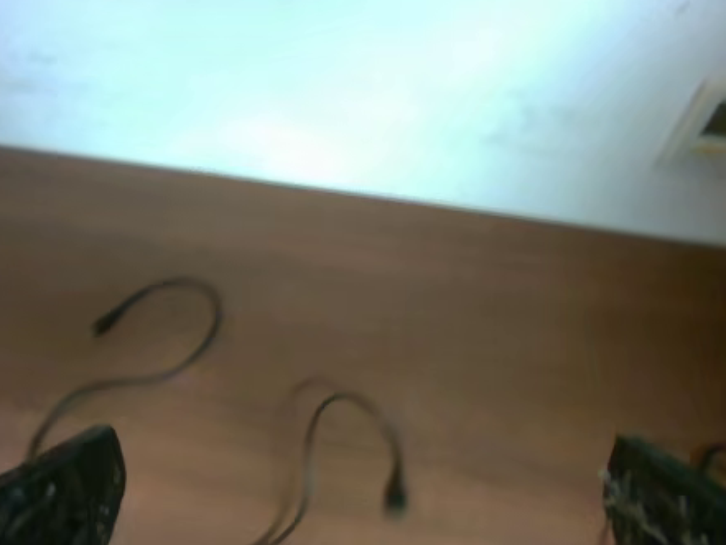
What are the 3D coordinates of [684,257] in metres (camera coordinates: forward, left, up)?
(0.792, -0.483, 0.022)

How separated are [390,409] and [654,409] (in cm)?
31.7

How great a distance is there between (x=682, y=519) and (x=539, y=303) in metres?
0.684

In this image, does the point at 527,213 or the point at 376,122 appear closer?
the point at 376,122

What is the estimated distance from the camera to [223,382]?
0.636 meters

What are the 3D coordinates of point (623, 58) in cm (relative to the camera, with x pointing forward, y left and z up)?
(61.7, -30.6, 25.2)

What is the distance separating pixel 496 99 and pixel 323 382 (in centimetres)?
41.9

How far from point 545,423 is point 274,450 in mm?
311

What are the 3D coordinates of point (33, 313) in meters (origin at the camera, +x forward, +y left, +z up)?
(0.685, 0.421, -0.053)

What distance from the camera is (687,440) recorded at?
24.15 inches

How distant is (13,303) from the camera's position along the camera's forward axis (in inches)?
27.35

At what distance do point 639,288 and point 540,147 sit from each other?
24.5cm

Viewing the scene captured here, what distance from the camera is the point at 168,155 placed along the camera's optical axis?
33.52 inches

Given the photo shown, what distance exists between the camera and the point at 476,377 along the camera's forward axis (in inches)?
25.71

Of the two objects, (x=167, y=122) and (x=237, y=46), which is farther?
(x=167, y=122)

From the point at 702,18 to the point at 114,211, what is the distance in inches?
31.58

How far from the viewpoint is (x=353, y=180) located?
83.1 centimetres

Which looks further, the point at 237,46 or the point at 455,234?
the point at 455,234

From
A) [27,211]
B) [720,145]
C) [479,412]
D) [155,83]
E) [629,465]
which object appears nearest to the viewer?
[629,465]

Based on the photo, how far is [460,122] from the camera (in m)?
0.721

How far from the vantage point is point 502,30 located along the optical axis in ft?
2.020

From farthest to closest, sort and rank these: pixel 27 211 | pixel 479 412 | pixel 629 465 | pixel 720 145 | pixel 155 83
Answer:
pixel 27 211 → pixel 155 83 → pixel 720 145 → pixel 479 412 → pixel 629 465

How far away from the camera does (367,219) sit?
0.815 m
